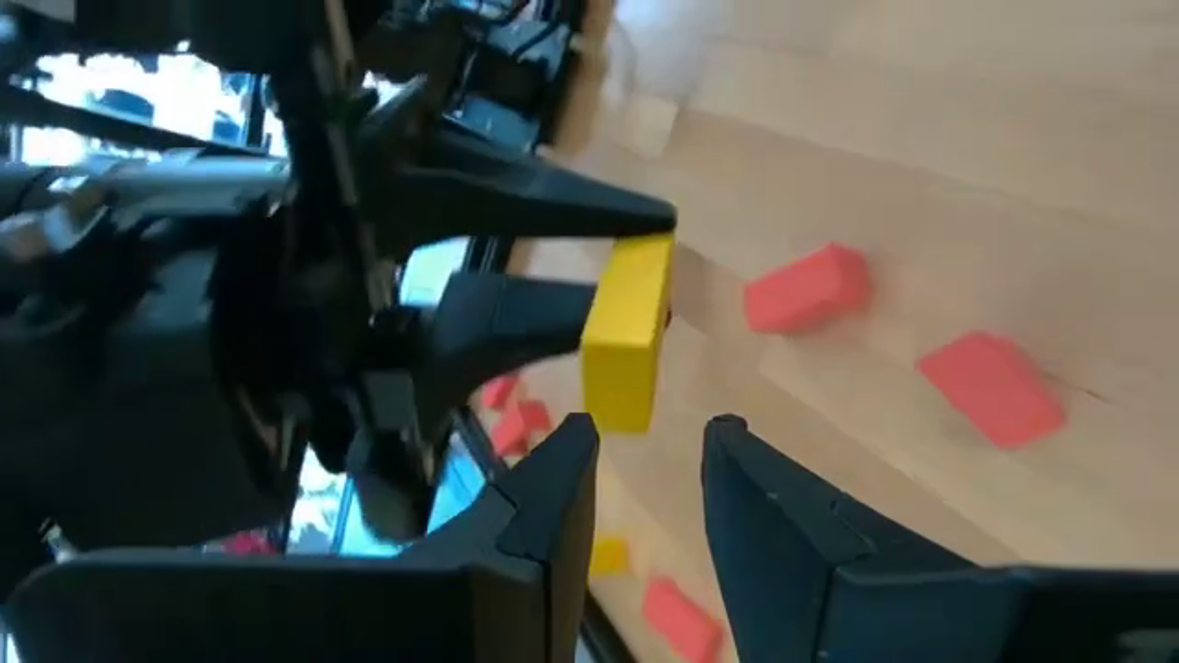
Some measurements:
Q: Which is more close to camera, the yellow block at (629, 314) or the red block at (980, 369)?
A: The yellow block.
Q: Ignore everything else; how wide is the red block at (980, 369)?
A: Approx. 3.3 centimetres.
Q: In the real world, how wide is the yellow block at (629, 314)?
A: Approx. 1.7 centimetres.
